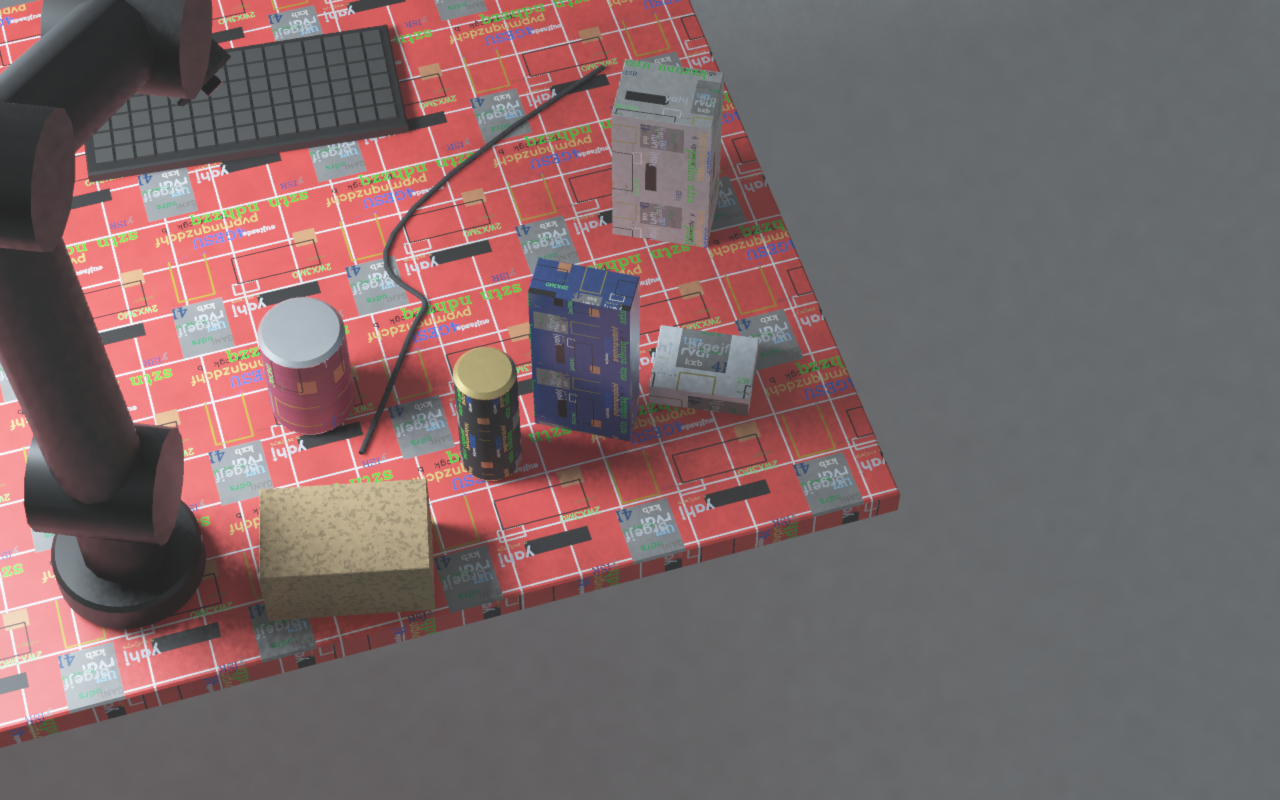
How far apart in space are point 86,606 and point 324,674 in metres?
1.074

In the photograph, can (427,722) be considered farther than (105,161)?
Yes

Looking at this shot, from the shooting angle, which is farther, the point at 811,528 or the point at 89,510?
the point at 811,528

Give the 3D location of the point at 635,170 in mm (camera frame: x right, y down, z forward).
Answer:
(-4, -204, 2356)

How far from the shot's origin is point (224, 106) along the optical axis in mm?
2502

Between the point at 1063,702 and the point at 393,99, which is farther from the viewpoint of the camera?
the point at 1063,702

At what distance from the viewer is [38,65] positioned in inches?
70.97

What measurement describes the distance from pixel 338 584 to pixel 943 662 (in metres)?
1.259

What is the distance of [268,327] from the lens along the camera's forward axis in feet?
7.365

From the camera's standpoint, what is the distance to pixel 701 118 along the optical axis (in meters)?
2.296

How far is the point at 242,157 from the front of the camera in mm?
2485

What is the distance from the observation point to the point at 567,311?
217.1 centimetres

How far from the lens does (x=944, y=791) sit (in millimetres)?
3157

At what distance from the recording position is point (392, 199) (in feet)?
8.078

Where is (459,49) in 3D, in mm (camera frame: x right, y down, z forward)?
(-175, -339, 2565)

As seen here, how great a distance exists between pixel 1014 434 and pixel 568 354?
1.339m

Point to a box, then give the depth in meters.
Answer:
[585, 348], 2.209 meters

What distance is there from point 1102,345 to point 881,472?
1.297 metres
